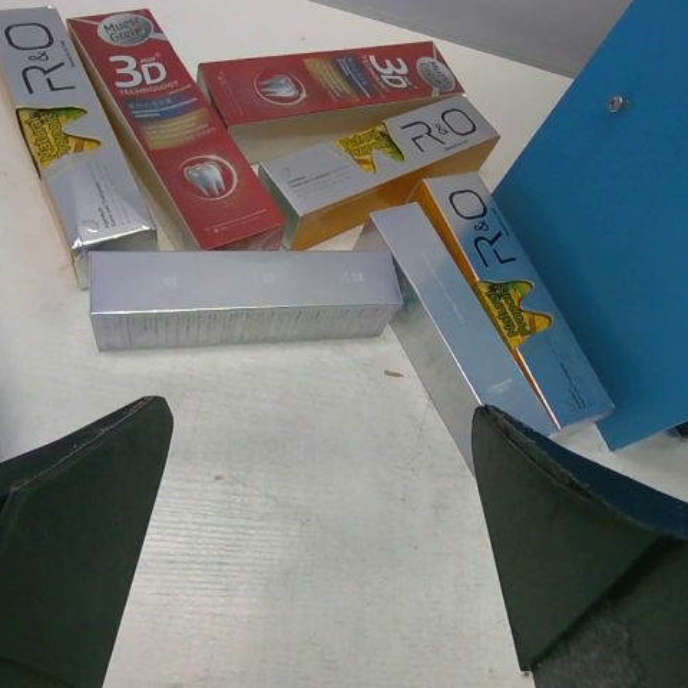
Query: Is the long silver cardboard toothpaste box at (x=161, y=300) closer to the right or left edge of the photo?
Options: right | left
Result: left
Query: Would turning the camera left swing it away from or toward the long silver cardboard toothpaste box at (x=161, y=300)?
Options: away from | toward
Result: toward
